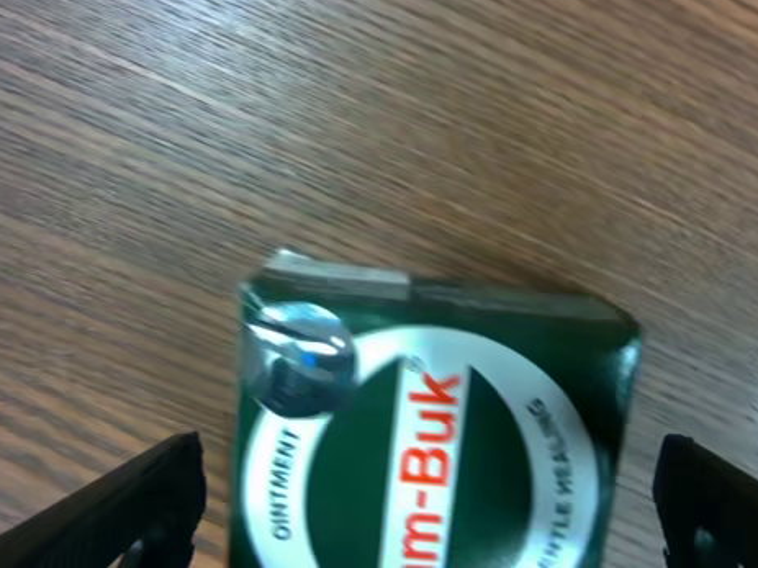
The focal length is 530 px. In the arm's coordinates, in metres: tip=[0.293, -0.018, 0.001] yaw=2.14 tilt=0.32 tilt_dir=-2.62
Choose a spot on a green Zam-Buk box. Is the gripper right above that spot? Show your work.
Green Zam-Buk box: at (437, 390)
Spot straight below the gripper: (428, 462)
Error right in the image ≈ 0.002 m
Error up in the image ≈ 0.019 m
Image right, in the arm's axes = (cos(yaw), sin(yaw)) = (cos(2.14), sin(2.14)) = (-0.539, 0.842)
Image up, in the arm's axes = (-sin(yaw), cos(yaw)) = (-0.842, -0.539)
Move = error right * image right + error up * image up = 0.002 * (-0.539, 0.842) + 0.019 * (-0.842, -0.539) = (-0.017, -0.009) m
Target = tip + move = (0.293, -0.018) + (-0.017, -0.009) = (0.276, -0.027) m
Distance to move = sqrt((-0.017)^2 + (-0.009)^2) = 0.019 m
Lined up (within 0.02 m)? 0.019 < 0.02, so yes
